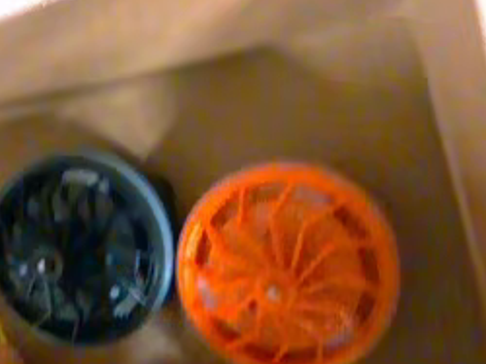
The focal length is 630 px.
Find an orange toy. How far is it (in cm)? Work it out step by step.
Pixel: (288, 254)
Edges: (177, 271), (397, 271)
Span in pixels = 397 − 177 = 220 px
Real span ≈ 5.0 cm
Depth = focal length × real span / span in pixels = 630 × 5.0 / 220 = 14.3 cm
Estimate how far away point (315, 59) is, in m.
0.158
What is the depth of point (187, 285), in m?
0.151
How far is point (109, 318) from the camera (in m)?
0.160
